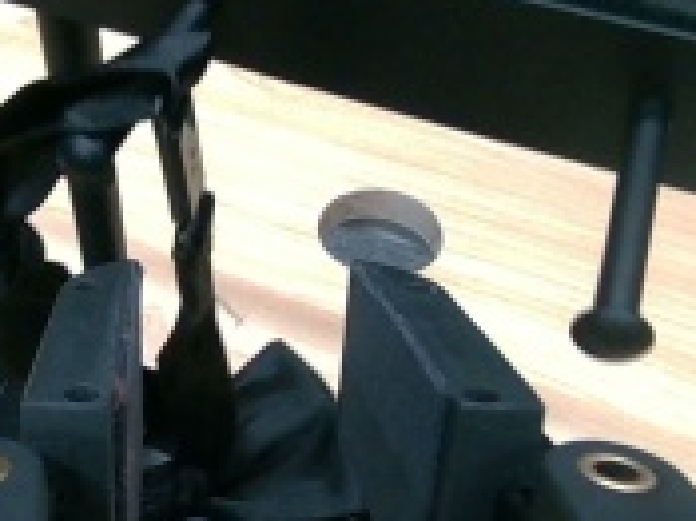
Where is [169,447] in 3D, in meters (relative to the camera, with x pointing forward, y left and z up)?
(0.173, 0.037, -0.038)

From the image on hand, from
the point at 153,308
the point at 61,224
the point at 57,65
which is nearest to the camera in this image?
the point at 57,65

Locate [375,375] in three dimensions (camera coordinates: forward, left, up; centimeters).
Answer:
(9.8, -0.3, -1.3)

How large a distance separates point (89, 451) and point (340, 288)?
10.52 inches

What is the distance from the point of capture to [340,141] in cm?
39.6

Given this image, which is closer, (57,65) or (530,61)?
(530,61)

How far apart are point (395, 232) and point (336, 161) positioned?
4.4 centimetres

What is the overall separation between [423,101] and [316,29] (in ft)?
0.065

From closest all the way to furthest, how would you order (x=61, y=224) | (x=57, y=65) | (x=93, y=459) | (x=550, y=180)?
(x=93, y=459) → (x=57, y=65) → (x=61, y=224) → (x=550, y=180)

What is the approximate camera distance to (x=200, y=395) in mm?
167

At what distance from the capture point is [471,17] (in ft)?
0.413

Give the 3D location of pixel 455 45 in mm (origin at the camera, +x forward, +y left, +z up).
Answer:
(130, -14, 30)

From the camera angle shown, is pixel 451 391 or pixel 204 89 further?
pixel 204 89

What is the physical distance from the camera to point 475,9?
125 mm

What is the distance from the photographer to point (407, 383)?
0.285ft

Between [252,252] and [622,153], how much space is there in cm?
23.3

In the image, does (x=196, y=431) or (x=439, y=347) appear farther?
(x=196, y=431)

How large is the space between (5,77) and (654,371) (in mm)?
312

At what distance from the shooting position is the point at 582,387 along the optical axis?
0.320m

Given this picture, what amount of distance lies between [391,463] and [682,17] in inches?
68.94

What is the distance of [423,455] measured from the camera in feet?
0.269

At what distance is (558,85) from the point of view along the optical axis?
0.428ft

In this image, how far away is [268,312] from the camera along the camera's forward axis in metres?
0.326
